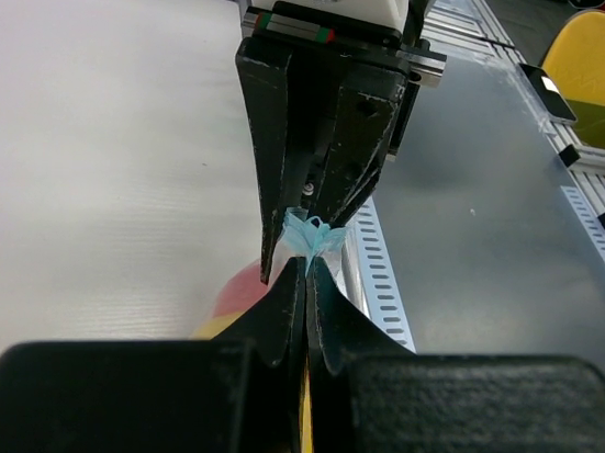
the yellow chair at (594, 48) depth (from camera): 135.2 centimetres
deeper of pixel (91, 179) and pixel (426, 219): pixel (426, 219)
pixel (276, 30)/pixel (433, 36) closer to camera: pixel (276, 30)
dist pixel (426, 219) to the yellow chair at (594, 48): 130.2 centimetres
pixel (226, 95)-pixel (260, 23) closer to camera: pixel (260, 23)
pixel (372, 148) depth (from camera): 16.8 centimetres
